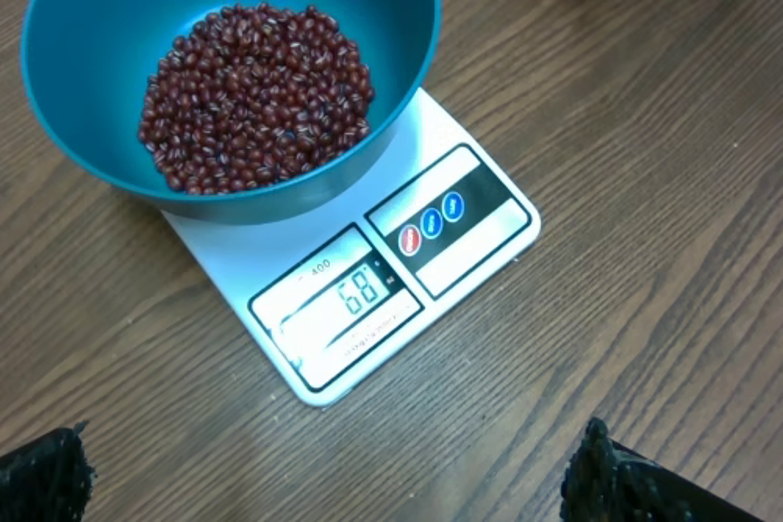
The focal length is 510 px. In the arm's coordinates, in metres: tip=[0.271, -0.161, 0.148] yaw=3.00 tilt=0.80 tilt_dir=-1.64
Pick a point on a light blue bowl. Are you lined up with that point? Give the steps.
Light blue bowl: pixel (96, 38)
Where the gripper would land if lowered vertically: (354, 458)
Error right in the image: about -0.119 m
Error up in the image: about 0.182 m
Image right, in the arm's axes = (cos(yaw), sin(yaw)) = (cos(3.00), sin(3.00)) = (-0.990, 0.141)
Image up, in the arm's axes = (-sin(yaw), cos(yaw)) = (-0.141, -0.990)
Move = error right * image right + error up * image up = -0.119 * (-0.990, 0.141) + 0.182 * (-0.141, -0.990) = (0.092, -0.197) m
Target = tip + move = (0.271, -0.161) + (0.092, -0.197) = (0.363, -0.358) m
Length of the move = sqrt(0.092^2 + (-0.197)^2) = 0.217 m
Lined up (within 0.02 m)? 0.217 >= 0.02, so no
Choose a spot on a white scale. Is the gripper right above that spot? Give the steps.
White scale: pixel (339, 278)
Where the gripper would land if lowered vertically: (354, 458)
Error right in the image: about -0.007 m
Error up in the image: about 0.083 m
Image right, in the arm's axes = (cos(yaw), sin(yaw)) = (cos(3.00), sin(3.00)) = (-0.990, 0.141)
Image up, in the arm's axes = (-sin(yaw), cos(yaw)) = (-0.141, -0.990)
Move = error right * image right + error up * image up = -0.007 * (-0.990, 0.141) + 0.083 * (-0.141, -0.990) = (-0.005, -0.083) m
Target = tip + move = (0.271, -0.161) + (-0.005, -0.083) = (0.266, -0.244) m
Length of the move = sqrt((-0.005)^2 + (-0.083)^2) = 0.083 m
Lined up (within 0.02 m)? 0.083 >= 0.02, so no
